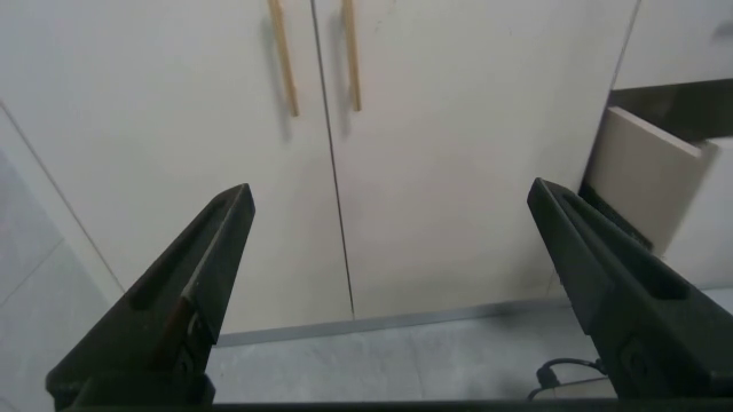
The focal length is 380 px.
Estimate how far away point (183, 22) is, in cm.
44.6
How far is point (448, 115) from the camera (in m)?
0.547
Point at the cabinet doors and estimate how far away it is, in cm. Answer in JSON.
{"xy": [321, 137], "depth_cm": 54.9}
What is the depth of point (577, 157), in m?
0.608
